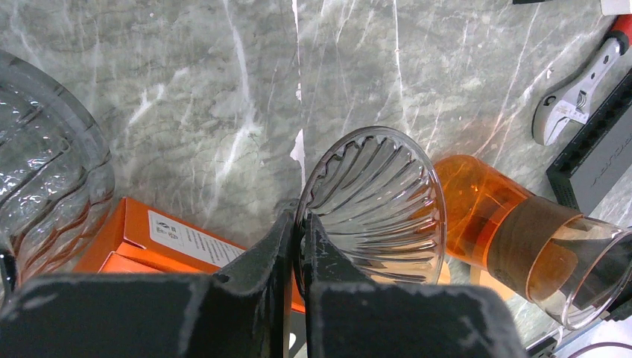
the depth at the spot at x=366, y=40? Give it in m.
approx. 0.21 meters
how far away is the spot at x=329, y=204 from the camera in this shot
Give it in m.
approx. 0.16 meters
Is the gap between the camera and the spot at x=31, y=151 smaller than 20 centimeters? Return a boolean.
true
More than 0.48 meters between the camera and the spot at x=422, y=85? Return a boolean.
false
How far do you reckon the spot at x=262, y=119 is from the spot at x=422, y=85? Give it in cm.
approx. 13 centimeters
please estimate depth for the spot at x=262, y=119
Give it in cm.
approx. 20 centimeters
